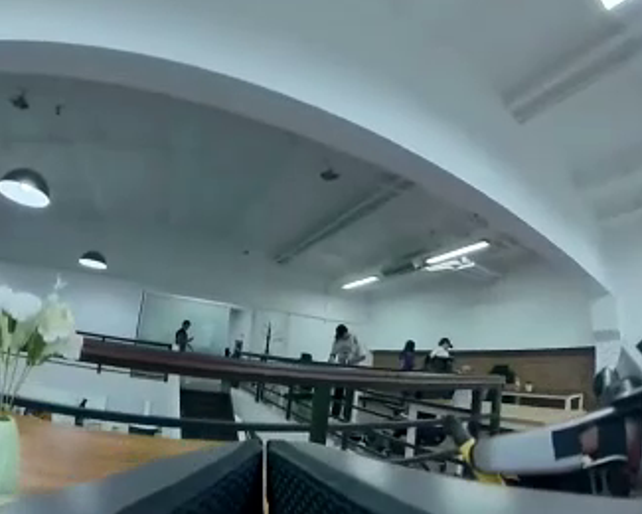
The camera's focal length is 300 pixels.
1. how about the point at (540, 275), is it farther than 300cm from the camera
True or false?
true
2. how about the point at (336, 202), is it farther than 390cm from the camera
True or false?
true
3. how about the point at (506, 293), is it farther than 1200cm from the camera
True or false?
false
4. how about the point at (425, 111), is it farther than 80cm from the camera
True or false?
true
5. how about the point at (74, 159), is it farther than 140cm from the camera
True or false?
true
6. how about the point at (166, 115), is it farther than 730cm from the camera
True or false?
false
